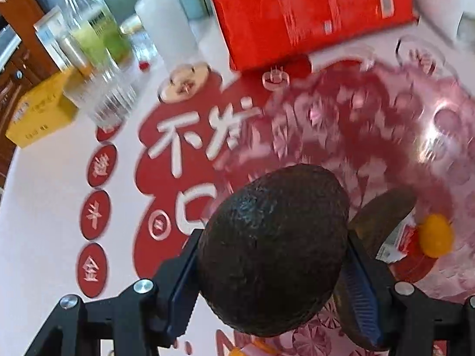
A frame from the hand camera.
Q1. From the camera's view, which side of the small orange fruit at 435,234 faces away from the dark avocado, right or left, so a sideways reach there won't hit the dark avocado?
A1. Right.

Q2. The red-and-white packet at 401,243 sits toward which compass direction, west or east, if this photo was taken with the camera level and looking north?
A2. East.

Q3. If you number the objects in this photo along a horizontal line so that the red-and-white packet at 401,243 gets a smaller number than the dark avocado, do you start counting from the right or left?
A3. Right.

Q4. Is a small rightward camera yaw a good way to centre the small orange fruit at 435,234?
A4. Yes.

